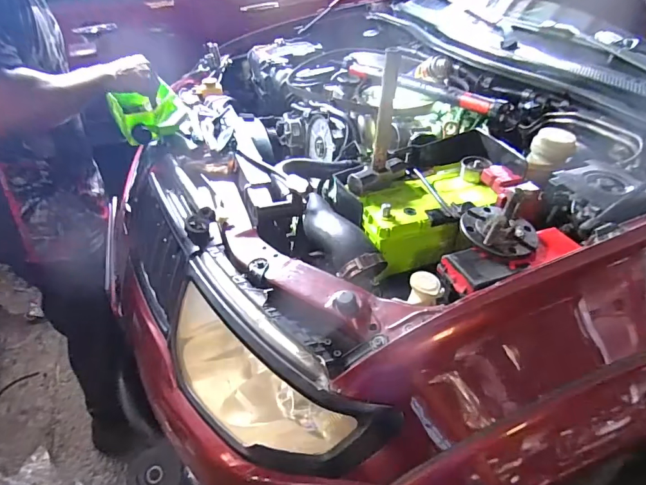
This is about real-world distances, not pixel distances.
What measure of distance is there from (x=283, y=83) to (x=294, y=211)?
70.4 cm

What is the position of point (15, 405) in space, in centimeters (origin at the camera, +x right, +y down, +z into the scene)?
(-121.3, 64.2, 157.7)

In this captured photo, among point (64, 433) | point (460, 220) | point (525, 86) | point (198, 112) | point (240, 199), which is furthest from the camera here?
point (64, 433)

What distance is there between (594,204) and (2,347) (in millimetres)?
2170

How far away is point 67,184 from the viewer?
0.934 metres

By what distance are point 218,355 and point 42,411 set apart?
1225 mm

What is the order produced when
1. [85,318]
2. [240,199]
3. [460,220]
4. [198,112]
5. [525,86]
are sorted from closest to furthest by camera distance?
[460,220] < [240,199] < [525,86] < [198,112] < [85,318]

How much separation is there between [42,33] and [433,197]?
854 mm

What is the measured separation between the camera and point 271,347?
0.607 metres

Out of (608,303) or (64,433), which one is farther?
(64,433)

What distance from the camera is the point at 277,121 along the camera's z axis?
1.347 m

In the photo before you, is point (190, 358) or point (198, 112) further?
point (198, 112)

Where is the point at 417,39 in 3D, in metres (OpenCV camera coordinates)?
(0.317, -0.686, 1.390)

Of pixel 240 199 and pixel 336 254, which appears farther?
pixel 240 199

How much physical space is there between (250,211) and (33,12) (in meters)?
0.585

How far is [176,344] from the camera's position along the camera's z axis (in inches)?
29.15

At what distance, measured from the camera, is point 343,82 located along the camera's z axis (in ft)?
3.926

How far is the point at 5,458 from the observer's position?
4.659 feet

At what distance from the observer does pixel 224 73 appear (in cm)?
154.9

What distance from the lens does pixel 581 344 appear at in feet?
3.495

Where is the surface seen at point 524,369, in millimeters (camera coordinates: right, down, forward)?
(566, 356, 1163)

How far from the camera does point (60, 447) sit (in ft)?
4.753

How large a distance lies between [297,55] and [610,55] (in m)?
0.902
